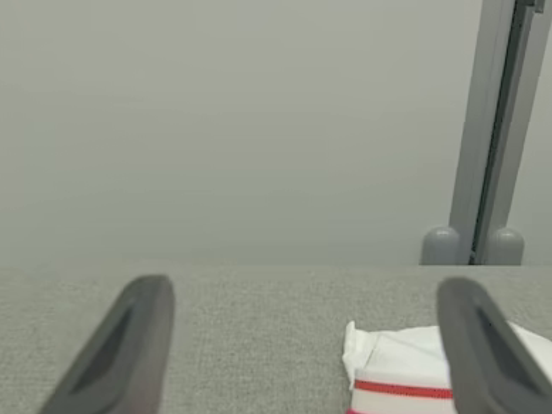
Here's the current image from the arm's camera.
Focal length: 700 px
camera to the spot at (518,166) distance pls
(in millimeters) Roughly is fine. Spell it out.
Answer:
Seven hundred thirteen millimetres.
Can you estimate how far the spot at (250,6) is from the spot at (415,357), in millimeters? Roughly is fine. Spell it out.
Answer:
Four hundred sixty-four millimetres.
Relative to the camera, is the spot at (415,357) farther off than the spot at (209,88)? (Y/N)
Answer:
N.
I'd like to know which is nearer the camera: the spot at (542,404) or the spot at (250,6).
Answer:
The spot at (542,404).
Tell me how far it is between the spot at (459,0) and the spot at (542,404). (in millimeters) Roughly is fine. Spell it out.
Answer:
Six hundred seventeen millimetres.
At what distance from the camera does the spot at (459,0) appear, in millimeters? Roughly is fine. Spell it out.
Answer:
Six hundred thirty-nine millimetres.
Say the depth of the spot at (419,119). (in millimeters) Roughly is fine. Spell it out.
Answer:
Six hundred ninety-two millimetres.
Could you work out the distance between the spot at (518,166) and the spot at (209,88), in millimeters? Roughly is fine. Spell it out.
Answer:
Three hundred twenty-eight millimetres.
